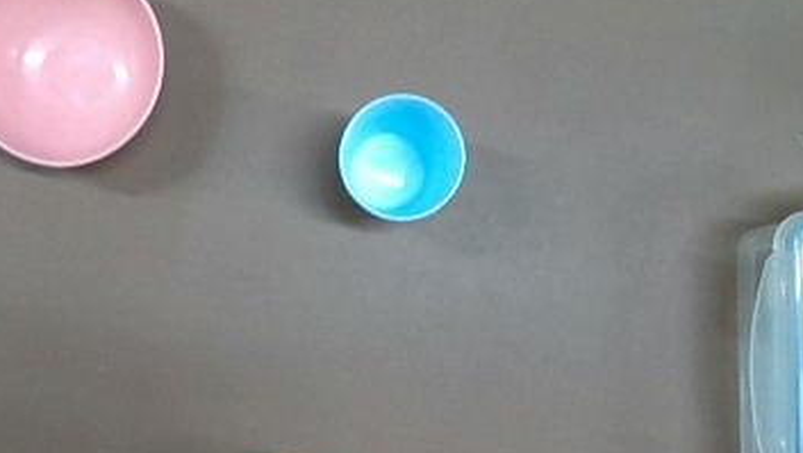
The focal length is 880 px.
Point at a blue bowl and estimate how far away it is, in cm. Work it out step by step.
Location: (403, 149)
Endpoints: (340, 157), (465, 157)
Size in pixels = 465 - 340 = 125 px
Real size ≈ 8.2 cm
Depth = focal length · real size / size in pixels = 880 · 8.2 / 125 = 57.7 cm
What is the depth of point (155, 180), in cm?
61.7
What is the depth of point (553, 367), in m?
0.626
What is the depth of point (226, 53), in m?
0.610
